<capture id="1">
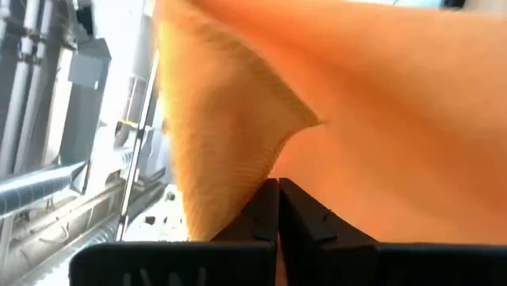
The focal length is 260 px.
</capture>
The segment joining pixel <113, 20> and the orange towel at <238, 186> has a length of 307 centimetres.
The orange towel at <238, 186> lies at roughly 9 centimetres from the camera.
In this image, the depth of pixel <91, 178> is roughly 263 centimetres.
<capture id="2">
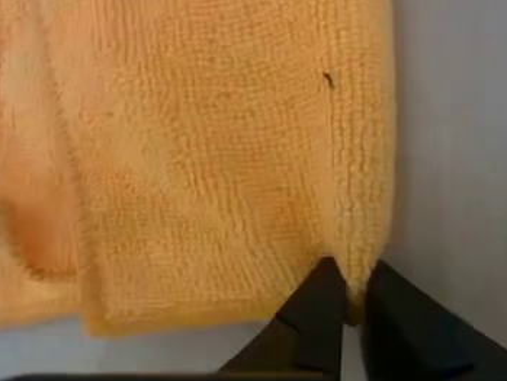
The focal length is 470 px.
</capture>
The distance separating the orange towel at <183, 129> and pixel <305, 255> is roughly 4 centimetres.
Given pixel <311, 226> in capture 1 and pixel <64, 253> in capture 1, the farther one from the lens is pixel <64, 253> in capture 1.
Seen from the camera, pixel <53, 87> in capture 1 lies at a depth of 214 centimetres.
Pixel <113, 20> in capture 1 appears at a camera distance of 252 centimetres.
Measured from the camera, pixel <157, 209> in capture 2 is 12 centimetres away.
